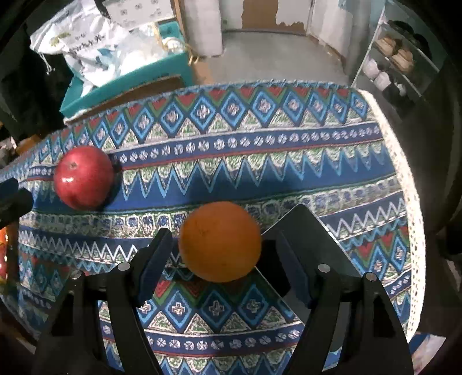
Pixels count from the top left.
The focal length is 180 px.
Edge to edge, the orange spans 0.059 metres.
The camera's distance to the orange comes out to 0.111 metres.
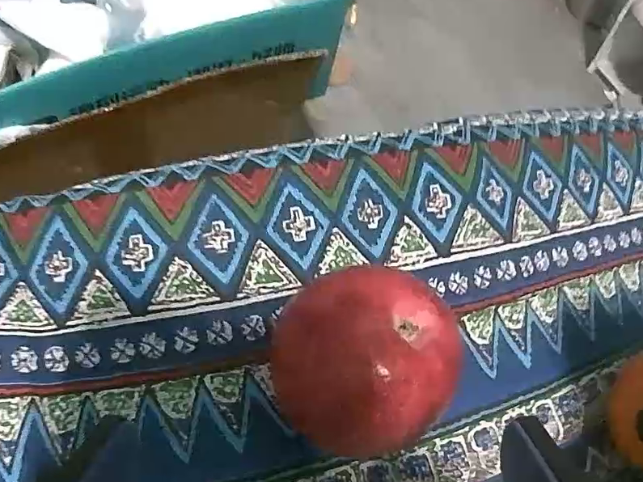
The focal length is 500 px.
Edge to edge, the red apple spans 0.069 metres.
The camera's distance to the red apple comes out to 0.152 metres.
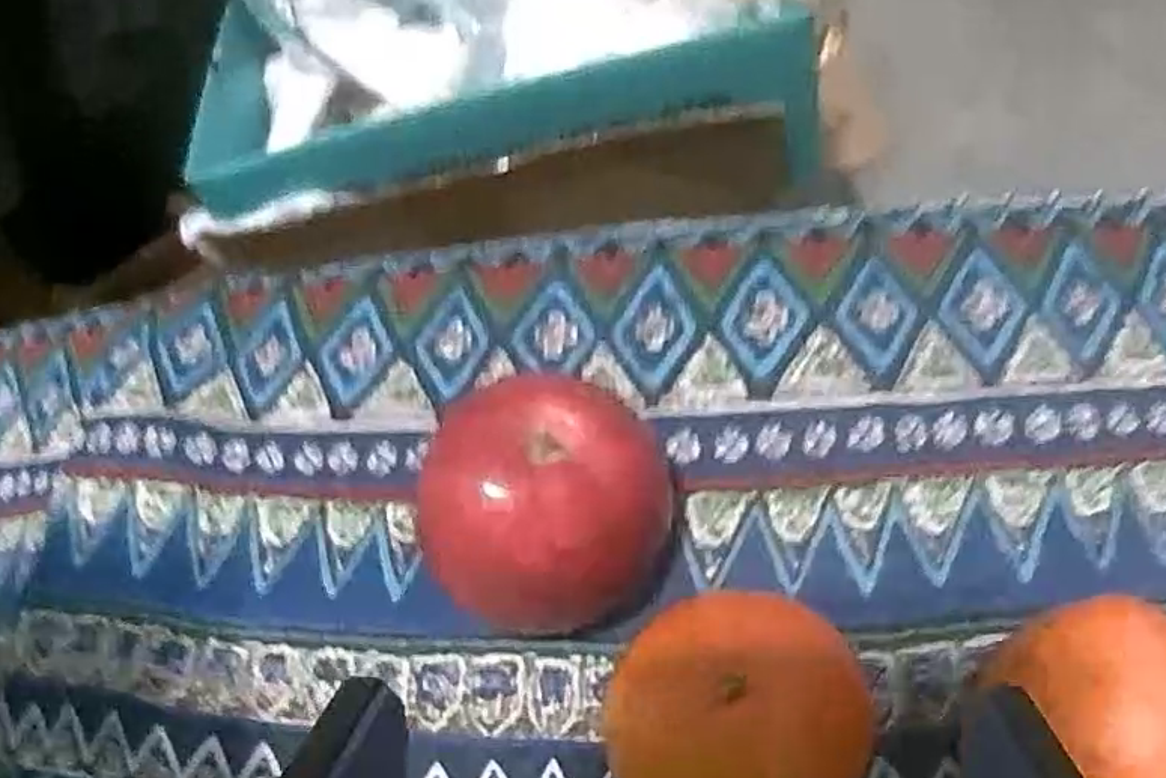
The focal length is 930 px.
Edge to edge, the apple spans 0.070 metres.
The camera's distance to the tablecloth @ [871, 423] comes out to 0.287 metres.
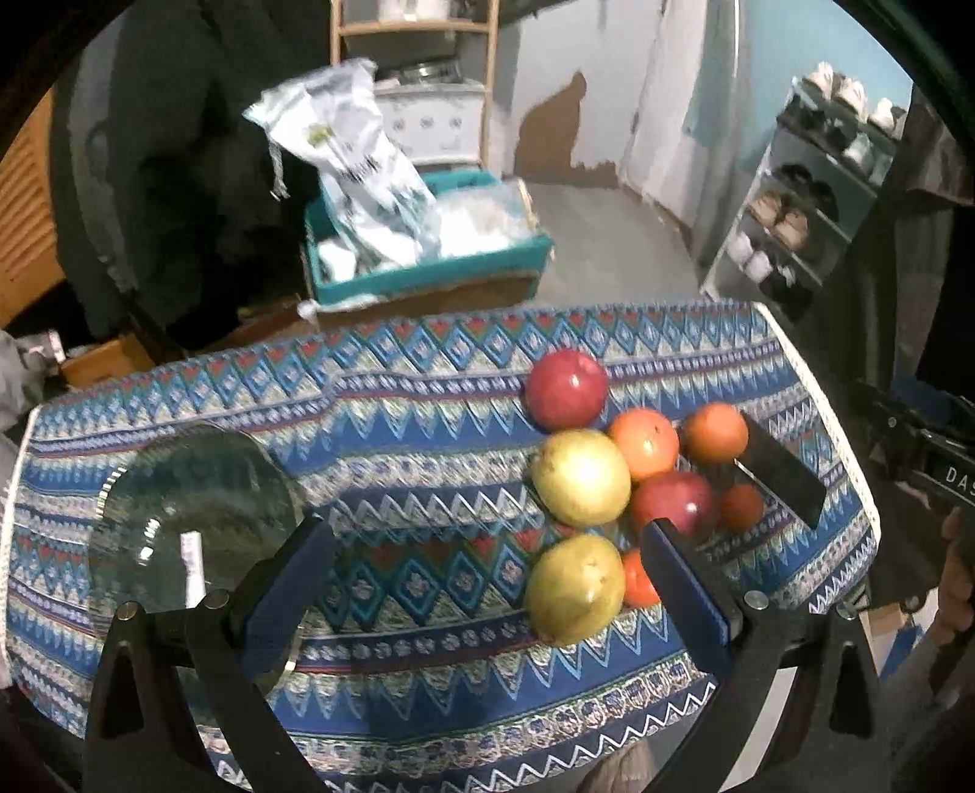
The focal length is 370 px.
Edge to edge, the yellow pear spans 0.069 metres.
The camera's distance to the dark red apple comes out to 0.237 metres.
